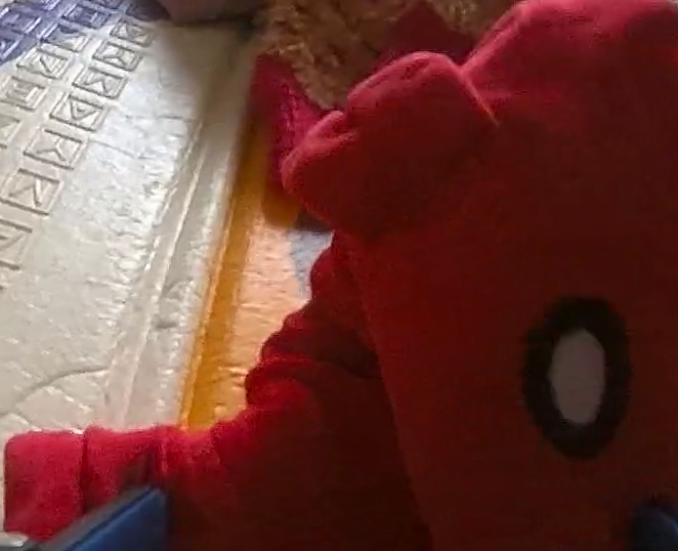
The 3D distance between the spot at pixel [100, 512] and the spot at pixel [531, 433] comes to 3 inches.
The depth of the spot at pixel [353, 511] is 6 inches.
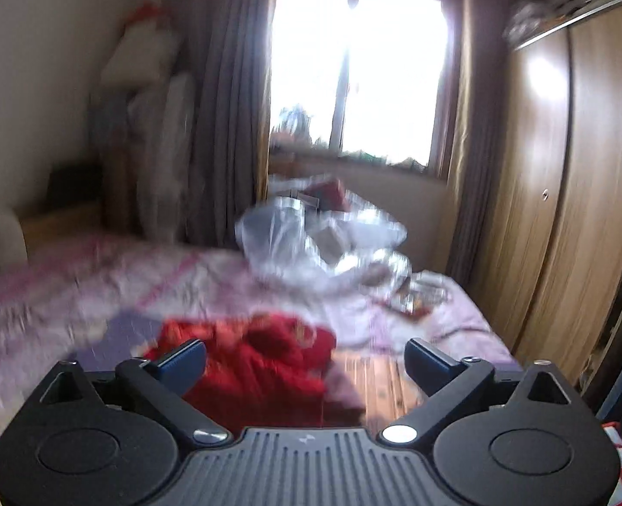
The 3D distance between the spot at pixel [305, 49] and the spot at pixel [145, 56] comes to 42 inches.
The depth of the spot at pixel [145, 56] is 57 inches.
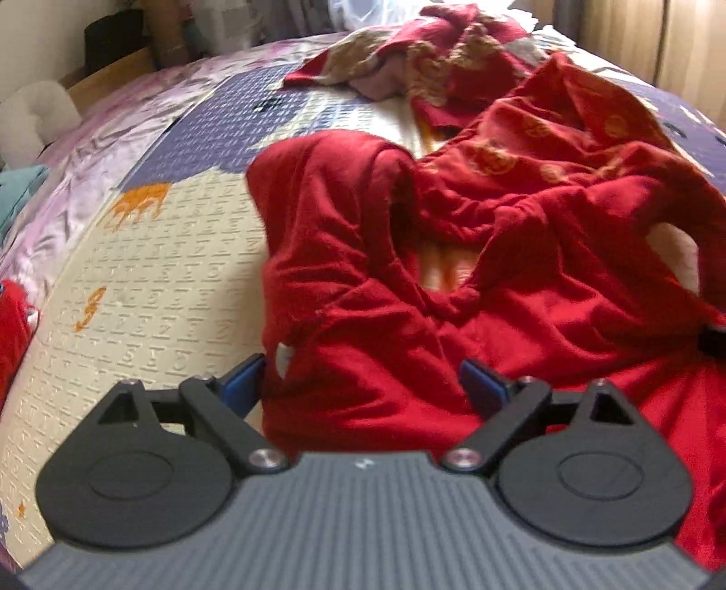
The 3D distance between the spot at pixel [459, 160] and the spot at pixel [153, 355] comes to 11 inches.
The depth of the spot at pixel [156, 68] is 48 inches.
